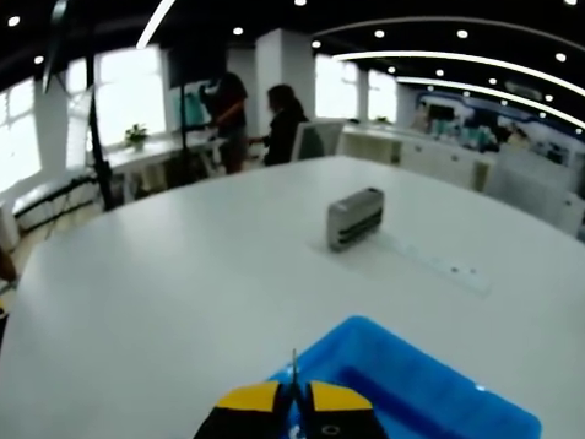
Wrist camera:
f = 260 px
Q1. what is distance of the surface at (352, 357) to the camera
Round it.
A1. The distance between the lens and the surface at (352, 357) is 0.17 meters.

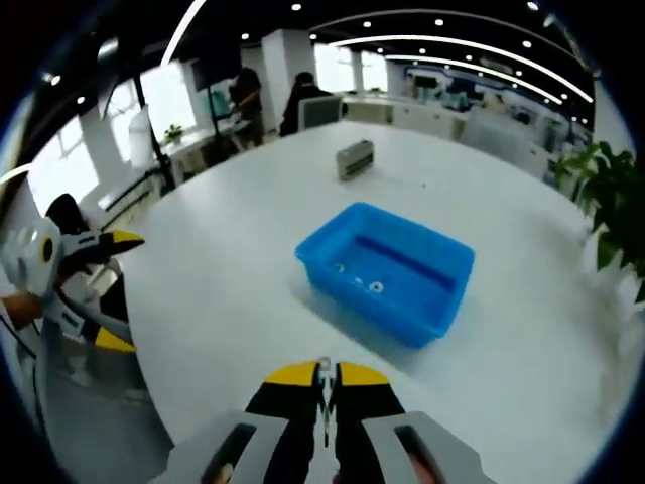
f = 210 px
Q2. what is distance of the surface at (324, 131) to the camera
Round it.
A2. The distance between the lens and the surface at (324, 131) is 0.83 meters.

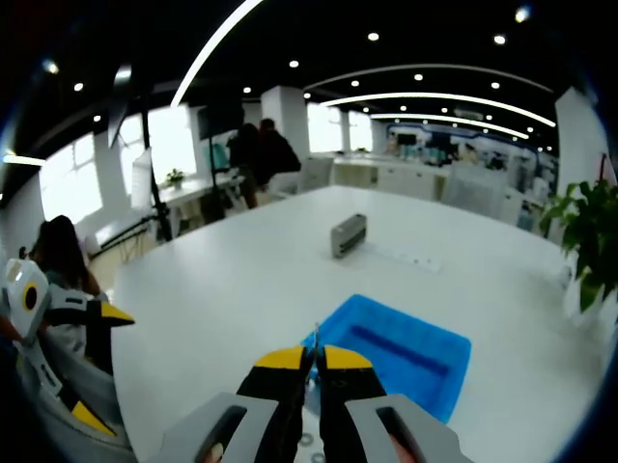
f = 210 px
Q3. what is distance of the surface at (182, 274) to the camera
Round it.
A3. The distance between the lens and the surface at (182, 274) is 0.42 meters.

